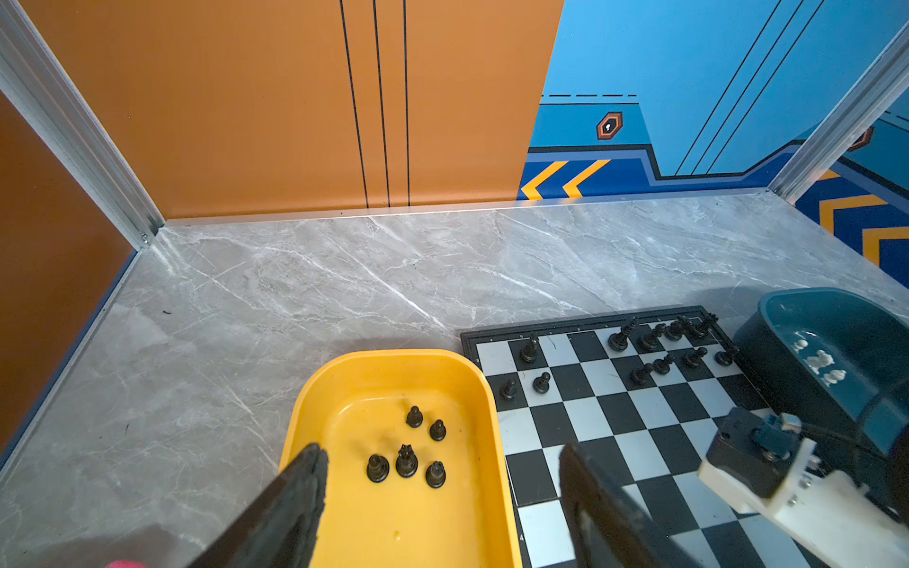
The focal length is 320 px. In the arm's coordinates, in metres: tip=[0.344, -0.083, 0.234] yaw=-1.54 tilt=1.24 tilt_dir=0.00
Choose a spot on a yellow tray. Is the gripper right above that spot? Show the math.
Yellow tray: pixel (396, 521)
Where the gripper would land: (421, 554)
Error right in the image ≈ -0.021 m
Error up in the image ≈ 0.020 m
Image right, in the arm's axes = (cos(yaw), sin(yaw)) = (cos(-1.54), sin(-1.54)) = (0.031, -1.000)
Image up, in the arm's axes = (-sin(yaw), cos(yaw)) = (1.000, 0.031)
Move = error right × image right + error up × image up = -0.021 × (0.031, -1.000) + 0.020 × (1.000, 0.031) = (0.019, 0.022) m
Goal = tip + move = (0.344, -0.083) + (0.019, 0.022) = (0.363, -0.061) m
Length of the move = √(0.019² + 0.022²) = 0.029 m
Lined up (within 0.02 m)? 0.029 ≥ 0.02, so no
